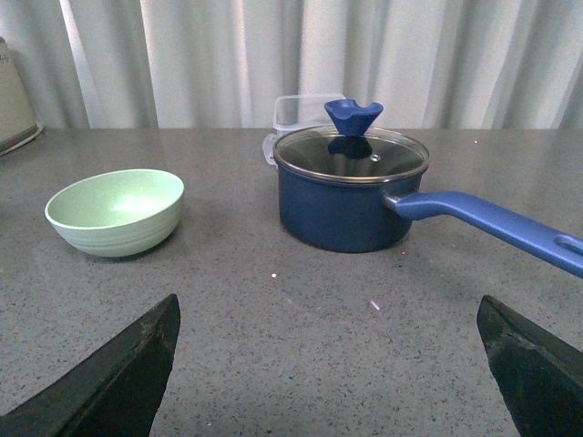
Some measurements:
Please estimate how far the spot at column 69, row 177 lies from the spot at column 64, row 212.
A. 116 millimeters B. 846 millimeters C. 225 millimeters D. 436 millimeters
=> C
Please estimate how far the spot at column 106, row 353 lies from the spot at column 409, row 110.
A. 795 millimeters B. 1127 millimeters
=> A
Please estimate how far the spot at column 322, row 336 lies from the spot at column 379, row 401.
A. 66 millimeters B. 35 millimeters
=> A
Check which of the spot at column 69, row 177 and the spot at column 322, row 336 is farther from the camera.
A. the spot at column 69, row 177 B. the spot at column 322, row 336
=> A
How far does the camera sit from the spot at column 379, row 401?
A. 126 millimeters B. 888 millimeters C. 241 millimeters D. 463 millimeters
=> C
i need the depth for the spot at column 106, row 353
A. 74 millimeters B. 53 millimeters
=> A
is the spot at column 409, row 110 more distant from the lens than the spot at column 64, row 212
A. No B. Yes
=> B
